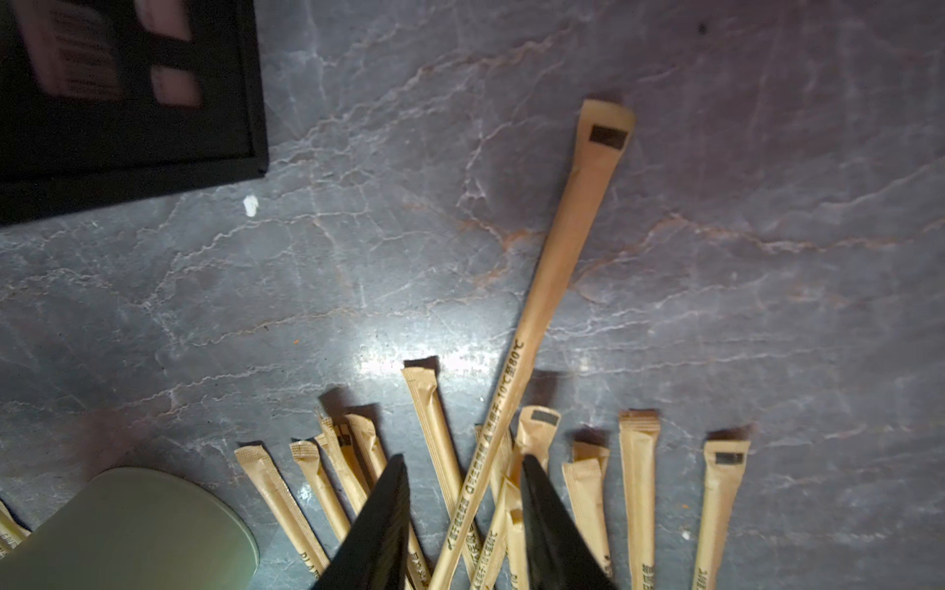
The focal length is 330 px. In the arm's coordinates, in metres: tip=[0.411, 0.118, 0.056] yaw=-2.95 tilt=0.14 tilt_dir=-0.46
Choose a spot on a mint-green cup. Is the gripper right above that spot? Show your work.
Mint-green cup: pixel (145, 531)
Where the gripper would land: (481, 378)
Gap right in the image: about -0.160 m
Gap up in the image: about -0.081 m
Image right, in the arm's axes = (cos(yaw), sin(yaw)) = (cos(-2.95), sin(-2.95)) = (-0.982, -0.190)
Image up, in the arm's axes = (-sin(yaw), cos(yaw)) = (0.190, -0.982)
Move = gap right * image right + gap up * image up = -0.160 * (-0.982, -0.190) + (-0.081) * (0.190, -0.982) = (0.142, 0.110) m
Target = tip + move = (0.411, 0.118) + (0.142, 0.110) = (0.553, 0.228) m
Length of the move = sqrt(0.142^2 + 0.110^2) = 0.180 m
Lined up (within 0.02 m)? 0.180 >= 0.02, so no
